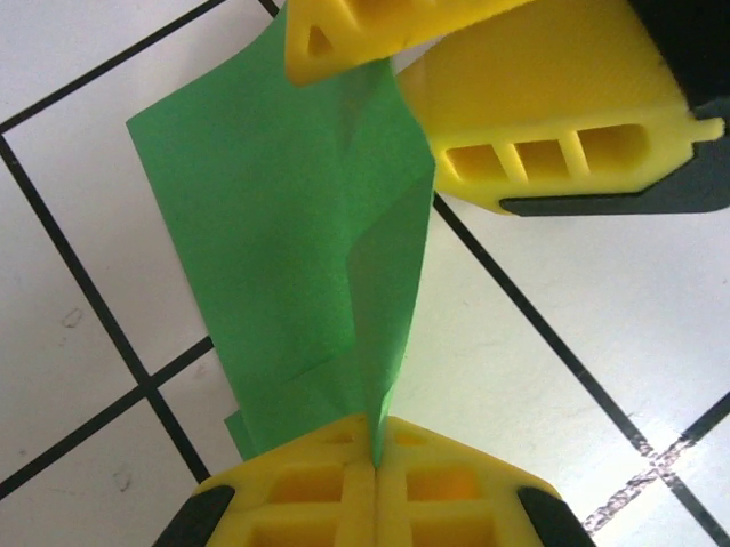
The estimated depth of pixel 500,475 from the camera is 6.7 centimeters.
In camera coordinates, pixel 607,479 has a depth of 12.0 centimeters.
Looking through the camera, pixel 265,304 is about 13.0 centimeters away.
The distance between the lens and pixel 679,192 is 7.6 centimeters.
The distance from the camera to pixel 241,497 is 6.2 centimeters.
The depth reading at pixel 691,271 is 13.3 centimeters.
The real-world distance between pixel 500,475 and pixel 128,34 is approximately 17.6 centimeters.
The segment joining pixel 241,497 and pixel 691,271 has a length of 13.8 centimeters.
